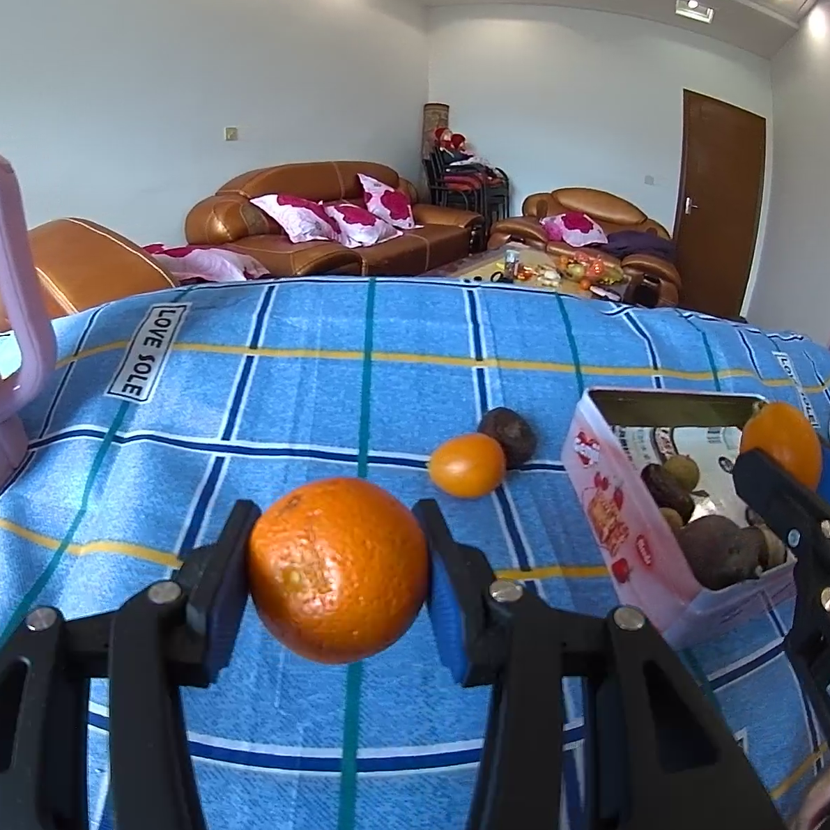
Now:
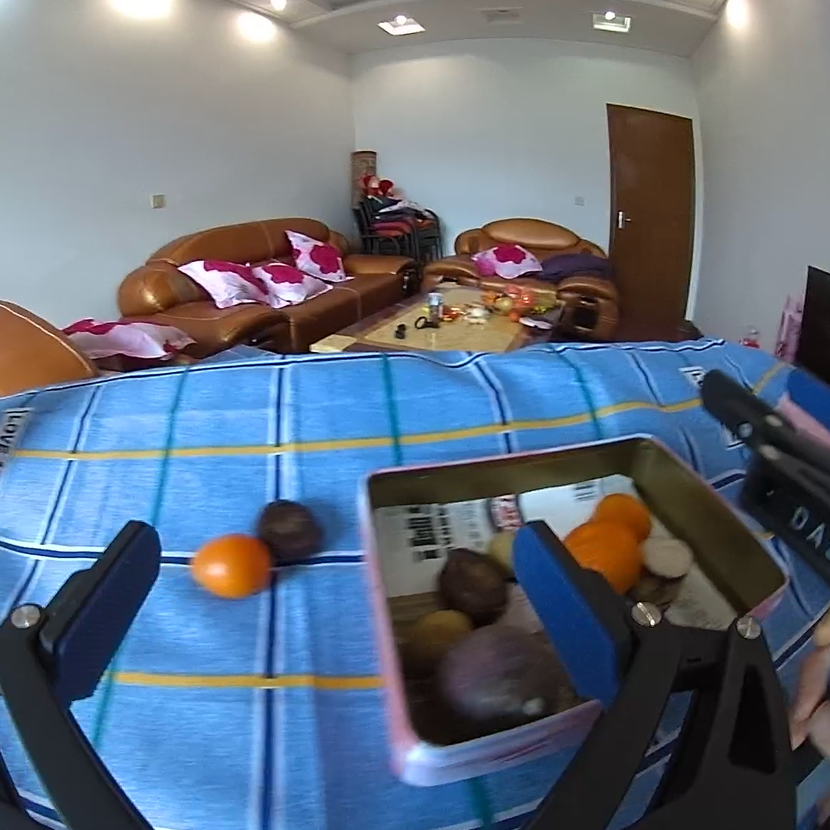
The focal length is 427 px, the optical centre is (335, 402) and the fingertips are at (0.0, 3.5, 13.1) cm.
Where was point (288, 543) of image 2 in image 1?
[516, 447]
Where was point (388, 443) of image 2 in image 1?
[572, 370]
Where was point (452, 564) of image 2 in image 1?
[654, 474]
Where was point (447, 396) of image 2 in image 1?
[613, 337]
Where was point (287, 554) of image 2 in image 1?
[514, 458]
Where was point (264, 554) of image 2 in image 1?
[502, 455]
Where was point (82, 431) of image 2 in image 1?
[261, 327]
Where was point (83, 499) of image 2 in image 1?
[273, 394]
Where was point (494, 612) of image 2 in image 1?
[689, 514]
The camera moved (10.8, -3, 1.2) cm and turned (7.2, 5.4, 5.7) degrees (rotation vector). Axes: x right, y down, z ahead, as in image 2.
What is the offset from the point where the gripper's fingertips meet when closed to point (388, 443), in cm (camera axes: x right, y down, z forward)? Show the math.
Same point in image 1: (572, 370)
Lens distortion: too large to triangulate
Depth ≈ 27.9 cm
Right of the camera = (x - centre x) · depth / focal length = (388 - 335) · 27.9 / 427 = 3.5 cm
Down from the camera = (y - centre y) · depth / focal length = (443 - 402) · 27.9 / 427 = 2.7 cm
Offset = (right, down, depth) - fingertips = (3.5, 2.7, 27.9) - (0.0, 3.5, 13.1) = (3.5, -0.8, 14.8) cm
Between the fingers? no
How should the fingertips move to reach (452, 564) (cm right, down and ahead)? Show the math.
Same point in image 1: (654, 474)
Lens distortion: too large to triangulate
Depth ≈ 18.0 cm
Right of the camera ≈ 5.4 cm
Down from the camera ≈ 7.4 cm
Offset = (right, down, depth) - fingertips = (5.4, 7.4, 18.0) - (0.0, 3.5, 13.1) = (5.4, 3.9, 4.9) cm
Between the fingers? no
